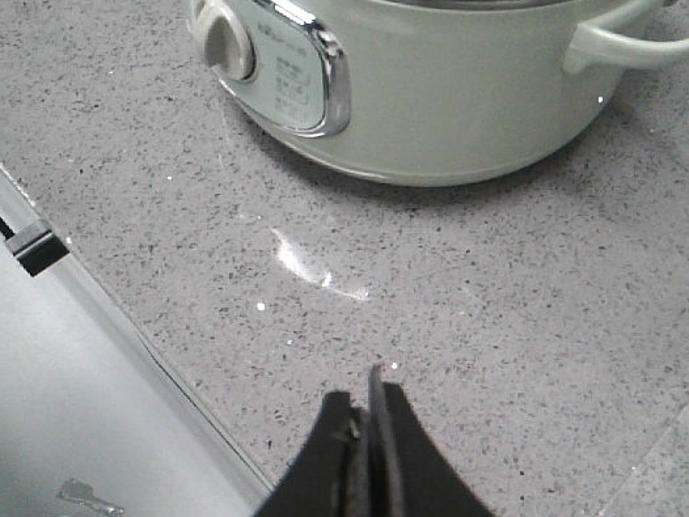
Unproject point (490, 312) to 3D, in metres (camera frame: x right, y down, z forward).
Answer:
(0.074, 0.027, 0.327)

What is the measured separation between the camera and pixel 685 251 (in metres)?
0.35

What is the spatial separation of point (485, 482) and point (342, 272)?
121 mm

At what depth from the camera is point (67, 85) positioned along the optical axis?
387mm

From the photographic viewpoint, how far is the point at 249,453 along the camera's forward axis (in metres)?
0.29

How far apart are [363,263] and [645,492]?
16.8cm

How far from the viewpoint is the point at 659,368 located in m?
0.32

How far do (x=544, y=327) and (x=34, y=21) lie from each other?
35.7 cm

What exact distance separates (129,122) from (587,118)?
0.25 meters

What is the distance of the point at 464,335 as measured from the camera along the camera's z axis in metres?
0.32

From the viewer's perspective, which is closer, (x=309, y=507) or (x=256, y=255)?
(x=309, y=507)

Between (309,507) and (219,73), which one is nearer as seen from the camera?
(309,507)

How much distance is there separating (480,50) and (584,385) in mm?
165

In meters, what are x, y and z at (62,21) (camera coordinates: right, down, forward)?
(-0.177, -0.149, 0.412)

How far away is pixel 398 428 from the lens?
0.10m

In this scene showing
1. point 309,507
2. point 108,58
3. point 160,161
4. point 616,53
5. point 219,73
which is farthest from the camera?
point 108,58

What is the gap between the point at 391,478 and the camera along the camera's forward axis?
8.4 centimetres

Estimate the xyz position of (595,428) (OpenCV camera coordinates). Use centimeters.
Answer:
(11.7, 7.9, 30.0)

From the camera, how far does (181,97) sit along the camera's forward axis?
38.7 centimetres

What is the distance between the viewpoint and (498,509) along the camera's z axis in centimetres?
28.1

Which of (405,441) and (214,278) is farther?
(214,278)

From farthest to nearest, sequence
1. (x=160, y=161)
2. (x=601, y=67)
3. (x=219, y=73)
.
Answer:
(x=160, y=161) > (x=219, y=73) > (x=601, y=67)

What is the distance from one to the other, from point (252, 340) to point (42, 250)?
12.3 cm
